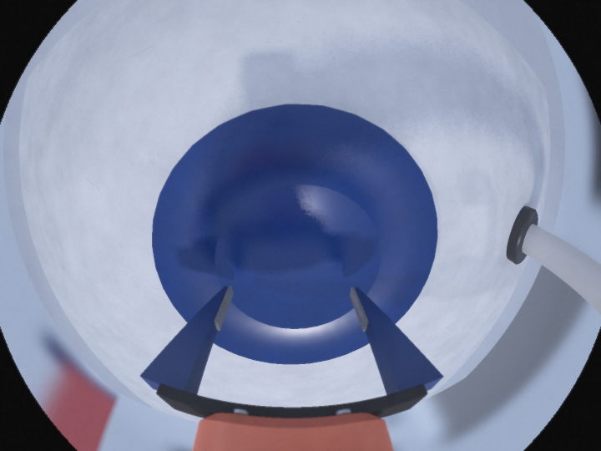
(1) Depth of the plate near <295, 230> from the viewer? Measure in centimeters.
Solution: 13.1 centimeters.
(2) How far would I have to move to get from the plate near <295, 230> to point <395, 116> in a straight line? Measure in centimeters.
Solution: 10.7 centimeters.
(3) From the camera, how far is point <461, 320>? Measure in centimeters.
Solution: 20.9 centimeters.
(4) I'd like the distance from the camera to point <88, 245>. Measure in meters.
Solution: 0.122 meters.
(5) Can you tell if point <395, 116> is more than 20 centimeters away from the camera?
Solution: No.
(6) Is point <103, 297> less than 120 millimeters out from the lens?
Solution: No.
